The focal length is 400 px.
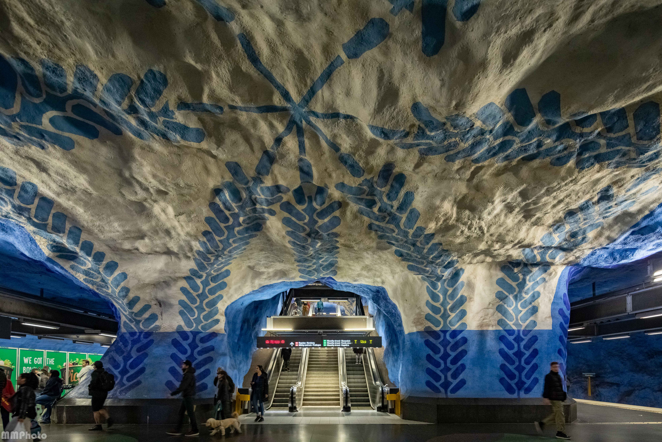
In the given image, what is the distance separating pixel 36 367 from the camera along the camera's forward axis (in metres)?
15.3

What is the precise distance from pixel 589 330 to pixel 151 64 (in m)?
16.6

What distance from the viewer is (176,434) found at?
703 centimetres

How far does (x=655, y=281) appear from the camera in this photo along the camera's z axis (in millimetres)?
9211

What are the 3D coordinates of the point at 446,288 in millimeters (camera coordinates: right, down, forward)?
(2678, 1569, 9352)

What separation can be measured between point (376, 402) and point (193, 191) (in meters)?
8.80

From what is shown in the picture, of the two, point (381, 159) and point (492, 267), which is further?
point (492, 267)

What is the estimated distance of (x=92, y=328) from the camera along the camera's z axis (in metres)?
13.6

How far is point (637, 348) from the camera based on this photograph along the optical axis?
17.1m

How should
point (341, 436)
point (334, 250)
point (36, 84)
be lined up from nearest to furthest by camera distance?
1. point (36, 84)
2. point (341, 436)
3. point (334, 250)

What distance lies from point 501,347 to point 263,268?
18.9 feet

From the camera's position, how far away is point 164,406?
8.32 m

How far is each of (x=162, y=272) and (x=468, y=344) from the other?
22.8 ft

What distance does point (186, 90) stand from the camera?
183 inches

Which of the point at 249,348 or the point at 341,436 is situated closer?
the point at 341,436

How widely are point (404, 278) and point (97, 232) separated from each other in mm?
6780

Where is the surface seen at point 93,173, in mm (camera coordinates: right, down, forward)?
(-3547, -706, 6027)

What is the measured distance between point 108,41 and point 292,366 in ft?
44.8

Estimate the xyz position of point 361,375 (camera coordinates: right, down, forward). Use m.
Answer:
(1.10, 5.49, 14.31)

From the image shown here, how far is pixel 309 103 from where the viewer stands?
16.1ft

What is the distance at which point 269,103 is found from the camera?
4.94 meters

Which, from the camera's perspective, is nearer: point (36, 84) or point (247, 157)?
point (36, 84)

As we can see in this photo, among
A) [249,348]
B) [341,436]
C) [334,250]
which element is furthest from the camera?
[249,348]
